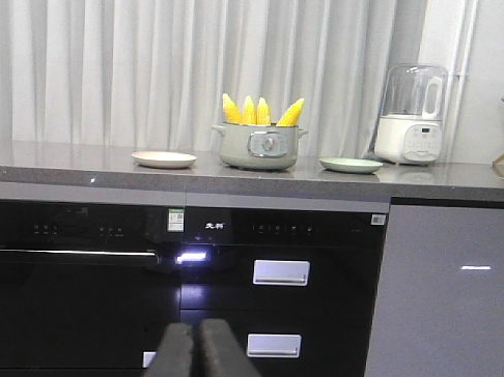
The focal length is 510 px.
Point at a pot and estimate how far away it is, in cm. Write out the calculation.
Position in the image: (251, 145)
Edge pixels: (221, 145), (297, 149)
Apparent size = √((297 − 221)² + (149 − 145)²) = 76 px
Physical size ≈ 22.5 cm
Distance from the camera = focal length × physical size / apparent size = 510 × 22.5 / 76 = 151.0 cm
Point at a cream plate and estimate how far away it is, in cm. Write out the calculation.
Position in the image: (151, 160)
Edge pixels: (135, 160), (195, 160)
Apparent size = 195 − 135 = 60 px
Physical size ≈ 17.4 cm
Distance from the camera = focal length × physical size / apparent size = 510 × 17.4 / 60 = 147.9 cm
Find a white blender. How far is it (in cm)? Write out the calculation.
Position in the image: (410, 116)
Edge pixels: (407, 162), (415, 64)
Apparent size = √((415 − 407)² + (162 − 64)²) = 98 px
Physical size ≈ 35.3 cm
Distance from the camera = focal length × physical size / apparent size = 510 × 35.3 / 98 = 183.7 cm
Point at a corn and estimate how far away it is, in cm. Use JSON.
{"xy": [290, 118], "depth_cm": 157.7}
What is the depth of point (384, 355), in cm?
160.4
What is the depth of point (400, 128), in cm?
185.3
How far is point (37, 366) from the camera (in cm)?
149.9
